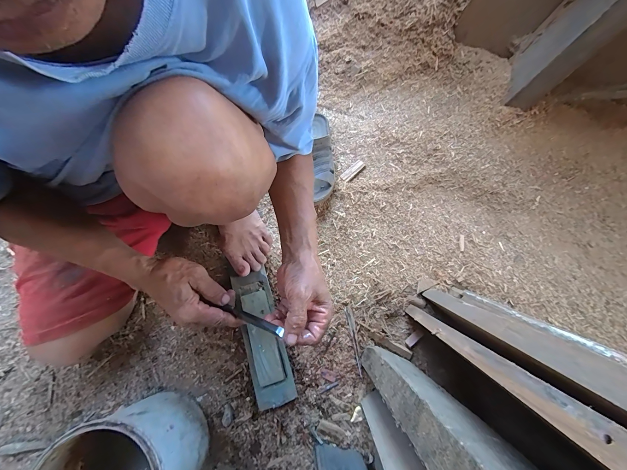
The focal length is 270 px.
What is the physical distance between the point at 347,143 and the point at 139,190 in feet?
1.979

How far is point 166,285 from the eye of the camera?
0.351 meters

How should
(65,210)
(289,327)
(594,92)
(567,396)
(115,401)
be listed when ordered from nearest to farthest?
(567,396)
(289,327)
(65,210)
(115,401)
(594,92)

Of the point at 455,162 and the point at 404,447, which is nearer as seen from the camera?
the point at 404,447

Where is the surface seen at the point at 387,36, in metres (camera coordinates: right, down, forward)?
(0.212, -0.566, 0.759)

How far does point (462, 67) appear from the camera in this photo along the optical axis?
29.05 inches

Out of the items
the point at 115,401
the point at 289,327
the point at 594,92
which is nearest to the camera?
the point at 289,327

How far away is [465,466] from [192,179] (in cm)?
32.6

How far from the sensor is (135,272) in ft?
1.172

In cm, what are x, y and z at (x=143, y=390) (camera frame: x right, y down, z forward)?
(-33.8, 30.9, 53.0)

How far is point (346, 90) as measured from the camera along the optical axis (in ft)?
2.594

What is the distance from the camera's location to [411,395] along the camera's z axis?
346 millimetres

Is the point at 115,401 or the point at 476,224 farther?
the point at 476,224

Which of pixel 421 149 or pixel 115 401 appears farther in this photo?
pixel 421 149

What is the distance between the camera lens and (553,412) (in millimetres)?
180

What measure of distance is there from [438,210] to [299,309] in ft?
1.738

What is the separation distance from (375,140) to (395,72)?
0.739 ft

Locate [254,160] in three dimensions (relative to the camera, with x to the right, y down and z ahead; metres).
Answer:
(-0.053, -0.067, 0.239)

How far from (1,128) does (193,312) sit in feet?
0.826

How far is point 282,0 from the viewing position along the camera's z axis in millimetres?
206

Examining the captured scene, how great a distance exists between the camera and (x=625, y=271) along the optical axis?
2.214 ft

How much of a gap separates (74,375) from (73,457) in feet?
0.602

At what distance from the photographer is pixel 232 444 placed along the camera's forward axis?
1.667 feet
